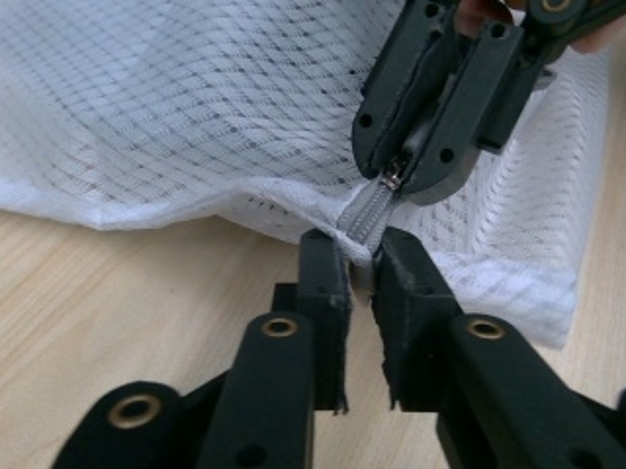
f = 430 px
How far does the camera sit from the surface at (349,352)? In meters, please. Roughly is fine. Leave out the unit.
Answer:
0.14
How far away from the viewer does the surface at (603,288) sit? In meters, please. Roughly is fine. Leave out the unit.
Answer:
0.16
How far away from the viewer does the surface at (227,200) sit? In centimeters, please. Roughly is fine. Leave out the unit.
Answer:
13
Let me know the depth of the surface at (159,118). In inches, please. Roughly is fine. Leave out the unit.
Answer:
6
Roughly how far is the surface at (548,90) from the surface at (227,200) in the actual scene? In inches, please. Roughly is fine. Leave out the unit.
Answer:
7
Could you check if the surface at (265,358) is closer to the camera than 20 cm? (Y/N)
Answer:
Y.
